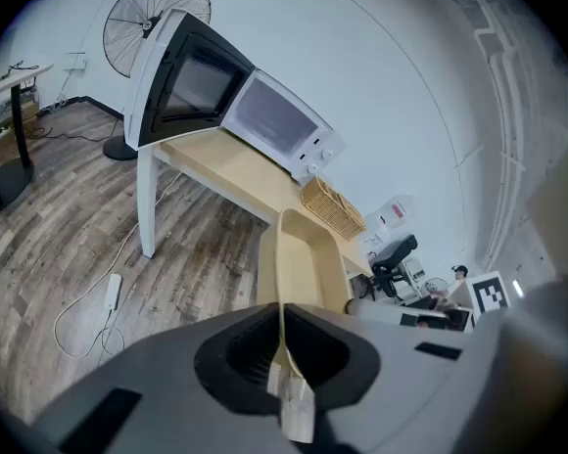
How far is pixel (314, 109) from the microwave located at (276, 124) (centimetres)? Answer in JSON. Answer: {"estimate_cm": 15.4}
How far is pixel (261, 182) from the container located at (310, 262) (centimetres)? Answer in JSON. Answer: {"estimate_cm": 33.2}
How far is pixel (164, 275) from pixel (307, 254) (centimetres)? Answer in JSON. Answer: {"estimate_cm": 92.0}
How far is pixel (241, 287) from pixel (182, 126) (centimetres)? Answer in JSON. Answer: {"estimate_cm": 100.0}
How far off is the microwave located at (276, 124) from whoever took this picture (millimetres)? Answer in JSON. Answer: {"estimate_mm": 505}
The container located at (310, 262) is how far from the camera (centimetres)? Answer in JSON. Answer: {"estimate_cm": 19.6}
